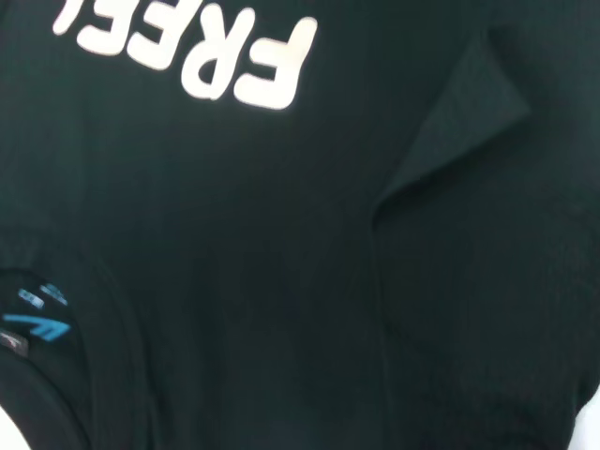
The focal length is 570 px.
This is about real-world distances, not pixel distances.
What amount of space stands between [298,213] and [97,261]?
0.350ft

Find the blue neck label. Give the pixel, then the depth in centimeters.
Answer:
(51, 329), 28.0 centimeters

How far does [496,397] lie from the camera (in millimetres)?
205

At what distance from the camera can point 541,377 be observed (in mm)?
202

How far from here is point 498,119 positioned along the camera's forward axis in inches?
9.12

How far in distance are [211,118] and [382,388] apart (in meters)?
0.154

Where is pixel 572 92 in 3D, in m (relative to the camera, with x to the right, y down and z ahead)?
(0.105, -0.053, 0.225)

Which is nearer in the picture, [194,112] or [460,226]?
[460,226]

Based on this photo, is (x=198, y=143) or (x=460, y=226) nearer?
(x=460, y=226)

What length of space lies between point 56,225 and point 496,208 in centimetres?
21.7

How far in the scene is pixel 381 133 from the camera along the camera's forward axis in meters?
0.249

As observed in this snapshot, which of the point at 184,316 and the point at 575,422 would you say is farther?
the point at 184,316

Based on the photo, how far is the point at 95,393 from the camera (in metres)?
0.260

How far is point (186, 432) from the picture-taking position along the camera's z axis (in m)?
0.242

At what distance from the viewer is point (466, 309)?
8.53 inches

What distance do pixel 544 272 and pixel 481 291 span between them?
0.023 meters

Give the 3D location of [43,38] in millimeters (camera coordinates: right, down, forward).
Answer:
(-158, -113, 345)

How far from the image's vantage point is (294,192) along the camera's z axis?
0.256 metres
